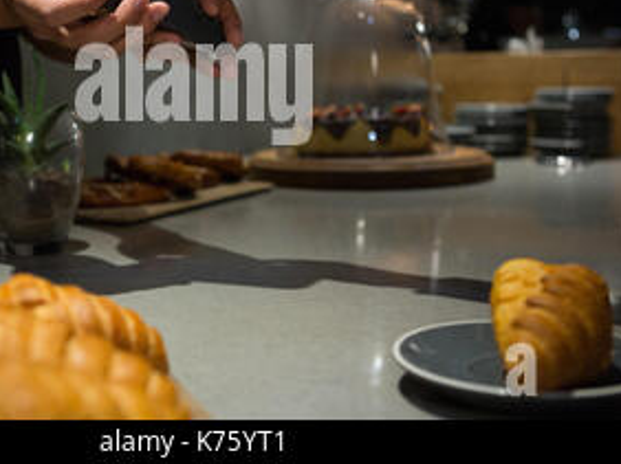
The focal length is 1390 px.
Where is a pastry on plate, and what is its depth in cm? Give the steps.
Location: (553, 319)
Opposite edges: (507, 262), (600, 374)
Span in pixels = sqrt((600 - 507)^2 + (374 - 262)^2) = 146 px
Real span: about 8.6 cm
Distance from the camera = focal length * real span / span in pixels = 1390 * 8.6 / 146 = 81.9 cm
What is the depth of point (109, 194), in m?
1.620
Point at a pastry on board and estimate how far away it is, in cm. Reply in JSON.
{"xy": [31, 359], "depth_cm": 70.6}
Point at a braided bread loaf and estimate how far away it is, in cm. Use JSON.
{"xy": [1, 346], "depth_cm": 71.1}
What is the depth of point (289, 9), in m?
3.052
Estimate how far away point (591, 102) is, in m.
2.427
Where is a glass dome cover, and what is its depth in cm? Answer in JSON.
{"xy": [373, 75], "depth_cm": 220.5}
